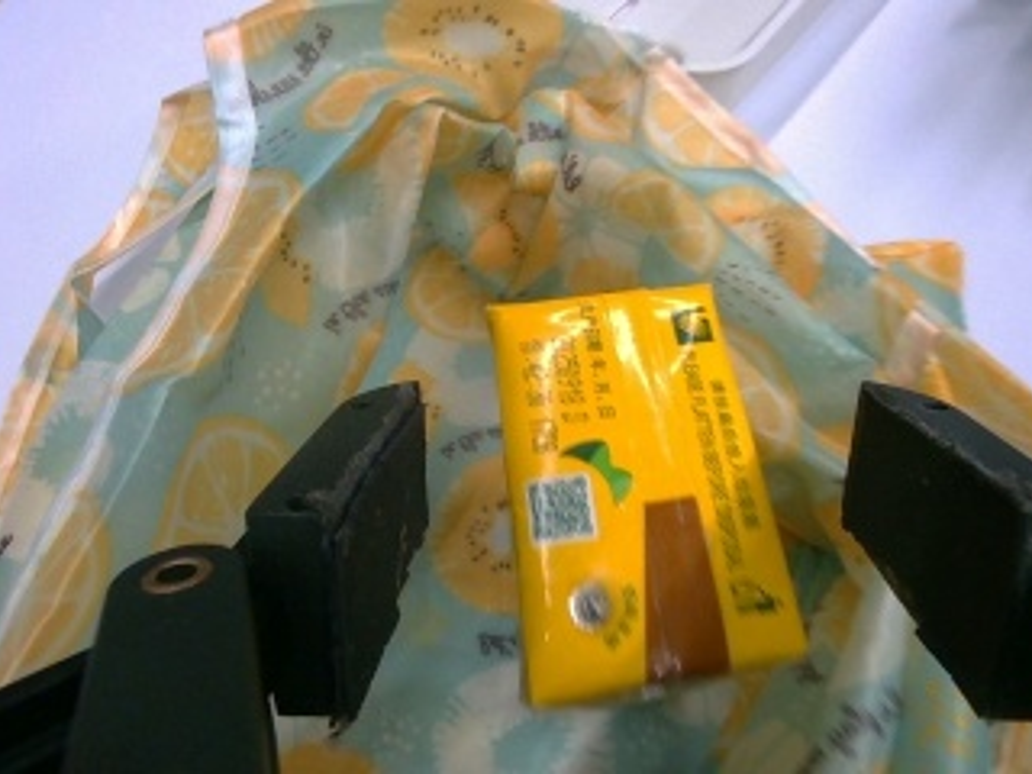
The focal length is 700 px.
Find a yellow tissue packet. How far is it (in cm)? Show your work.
Pixel: (636, 485)
Edges: (623, 293), (666, 678)
Apparent size = sqrt((666 - 623)^2 + (678 - 293)^2) = 387 px
Real size ≈ 6.9 cm
Depth = focal length * real size / apparent size = 700 * 6.9 / 387 = 12.5 cm
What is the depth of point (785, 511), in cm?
19.3
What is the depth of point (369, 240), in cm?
16.8
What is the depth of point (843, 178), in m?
0.271
